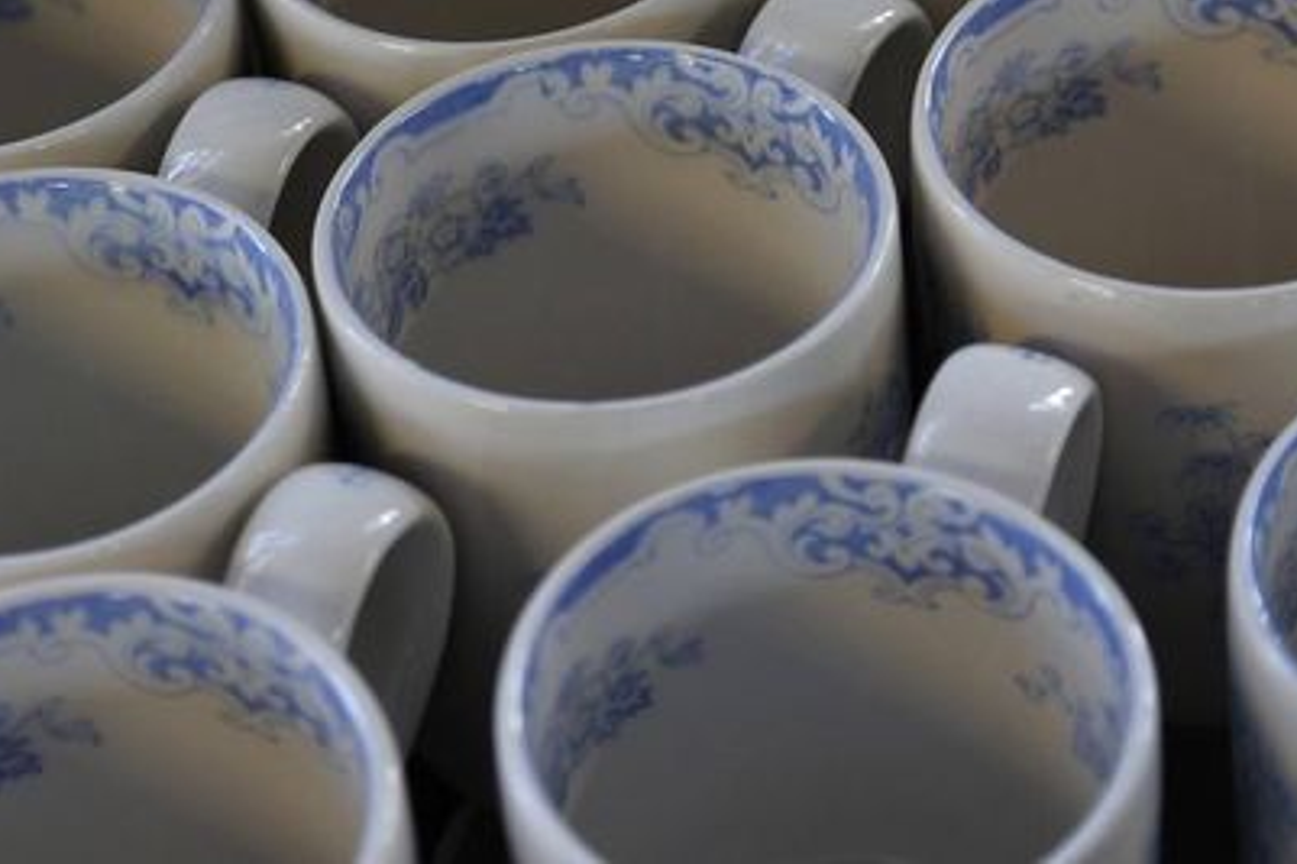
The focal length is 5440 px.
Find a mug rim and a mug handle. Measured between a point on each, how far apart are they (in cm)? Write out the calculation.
Mug rim: pixel (635, 402), depth ~ 74.9 cm
Mug handle: pixel (357, 574), depth ~ 73.7 cm
Difference across the image ~ 4.5 cm
Depth difference = 74.9 - 73.7 = 1.2 cm
Straight-line distance = sqrt(difference across the image**2 + depth difference**2) = sqrt(4.5**2 + 1.2**2) = 4.7 cm
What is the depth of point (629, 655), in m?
0.742
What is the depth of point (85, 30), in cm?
90.0
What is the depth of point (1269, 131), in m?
0.832
